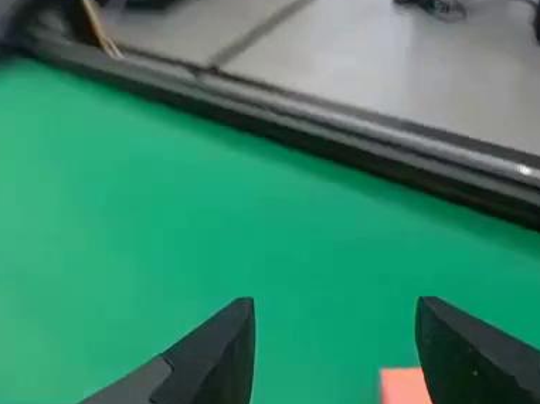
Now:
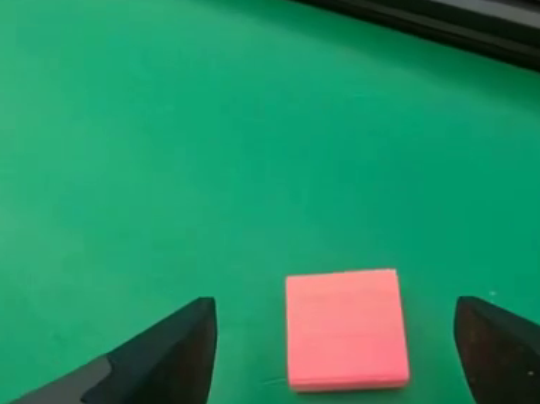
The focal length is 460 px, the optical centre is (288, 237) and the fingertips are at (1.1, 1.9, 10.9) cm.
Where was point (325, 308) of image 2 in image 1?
[407, 393]
